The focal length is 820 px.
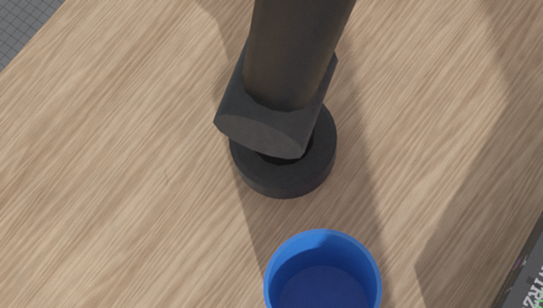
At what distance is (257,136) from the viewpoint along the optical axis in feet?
1.704

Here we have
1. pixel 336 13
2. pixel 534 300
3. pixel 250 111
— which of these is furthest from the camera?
pixel 534 300

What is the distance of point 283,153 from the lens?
0.531m

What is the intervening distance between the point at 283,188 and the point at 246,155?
37mm

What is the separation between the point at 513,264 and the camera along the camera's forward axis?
0.598 meters

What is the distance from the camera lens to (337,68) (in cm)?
66.1

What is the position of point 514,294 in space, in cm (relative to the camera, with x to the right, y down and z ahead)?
(16.0, 9.2, 53.8)

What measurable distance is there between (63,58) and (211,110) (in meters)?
0.135

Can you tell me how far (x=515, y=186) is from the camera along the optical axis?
62.1 centimetres

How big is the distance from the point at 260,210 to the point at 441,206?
0.138 meters

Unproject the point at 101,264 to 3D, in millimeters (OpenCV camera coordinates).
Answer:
(-129, 84, 621)

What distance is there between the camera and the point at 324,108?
0.615m

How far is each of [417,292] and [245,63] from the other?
0.233 meters

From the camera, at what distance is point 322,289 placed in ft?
1.971

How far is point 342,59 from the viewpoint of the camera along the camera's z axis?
66.4 centimetres

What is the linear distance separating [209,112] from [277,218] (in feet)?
0.341

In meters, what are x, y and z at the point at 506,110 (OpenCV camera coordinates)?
(0.185, -0.034, 0.641)

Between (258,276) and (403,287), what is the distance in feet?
0.352

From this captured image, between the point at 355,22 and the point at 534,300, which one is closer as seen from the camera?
the point at 534,300

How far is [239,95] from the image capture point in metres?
0.502

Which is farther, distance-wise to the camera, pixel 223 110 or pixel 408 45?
pixel 408 45

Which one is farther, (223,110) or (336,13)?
(223,110)

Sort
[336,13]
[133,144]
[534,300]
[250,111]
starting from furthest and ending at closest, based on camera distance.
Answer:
[133,144]
[534,300]
[250,111]
[336,13]
